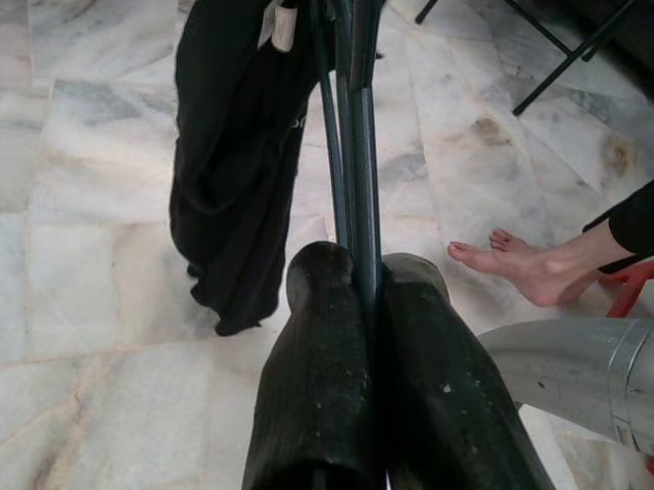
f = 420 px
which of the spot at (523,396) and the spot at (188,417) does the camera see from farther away spot at (188,417)
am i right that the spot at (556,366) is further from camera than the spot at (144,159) no
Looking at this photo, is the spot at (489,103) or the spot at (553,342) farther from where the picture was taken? spot at (489,103)
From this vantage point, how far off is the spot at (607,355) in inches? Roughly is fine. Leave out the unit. 13
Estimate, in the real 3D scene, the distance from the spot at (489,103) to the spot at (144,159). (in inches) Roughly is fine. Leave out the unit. 36
